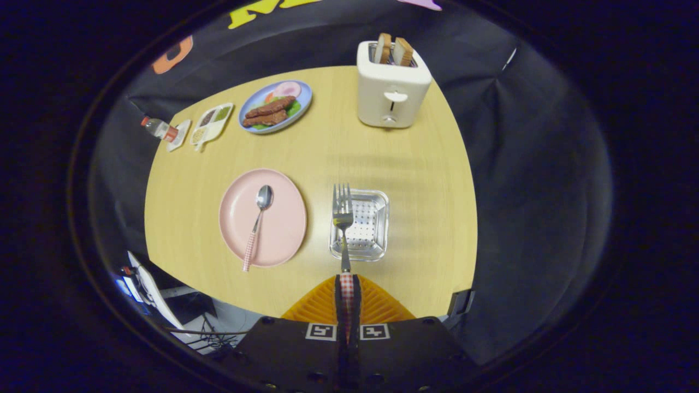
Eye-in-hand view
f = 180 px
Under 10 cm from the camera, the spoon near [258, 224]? No
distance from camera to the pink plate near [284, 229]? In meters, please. 0.301 m
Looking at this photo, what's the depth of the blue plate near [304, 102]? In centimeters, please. 34.3 cm
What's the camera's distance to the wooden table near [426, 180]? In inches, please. 12.8 in
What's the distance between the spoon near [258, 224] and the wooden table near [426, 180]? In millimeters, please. 343 mm
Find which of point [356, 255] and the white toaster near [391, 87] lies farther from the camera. Point [356, 255]
